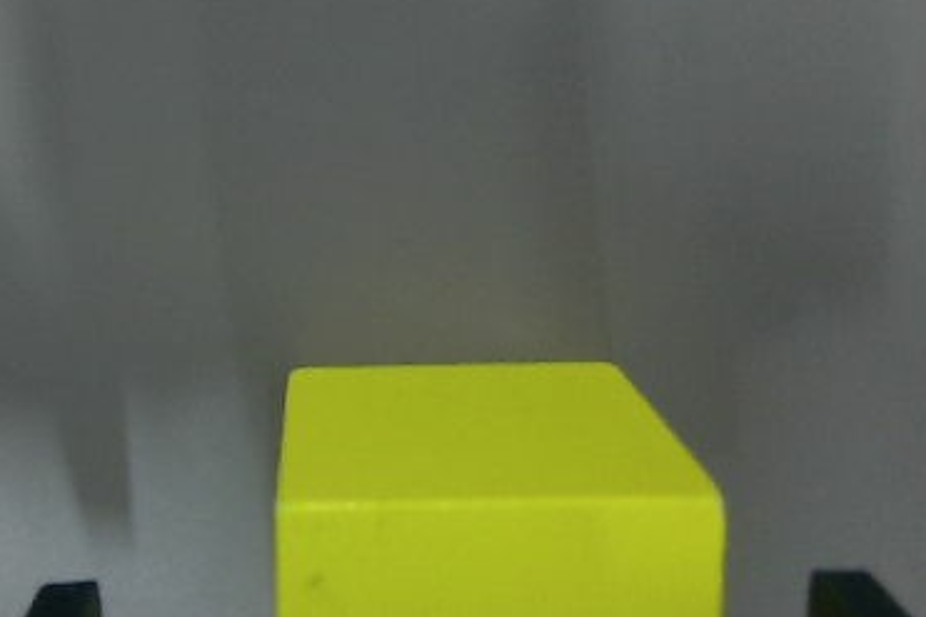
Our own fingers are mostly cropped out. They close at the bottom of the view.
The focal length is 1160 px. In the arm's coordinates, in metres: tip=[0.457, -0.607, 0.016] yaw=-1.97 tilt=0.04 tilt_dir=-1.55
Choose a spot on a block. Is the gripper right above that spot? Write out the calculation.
Block: pixel (497, 548)
Going straight down, the gripper lands at: (448, 602)
Offset right in the picture ≈ 0.002 m
Offset up in the picture ≈ 0.020 m
Picture right, in the arm's axes = (cos(yaw), sin(yaw)) = (cos(-1.97), sin(-1.97)) = (-0.389, -0.921)
Picture up, in the arm's axes = (-sin(yaw), cos(yaw)) = (0.921, -0.389)
Move = offset right × picture right + offset up × picture up = 0.002 × (-0.389, -0.921) + 0.020 × (0.921, -0.389) = (0.018, -0.010) m
Goal = tip + move = (0.457, -0.607) + (0.018, -0.010) = (0.475, -0.617) m
Length of the move = √(0.018² + (-0.010)²) = 0.021 m
Lined up (within 0.02 m)? 0.021 ≥ 0.02, so no
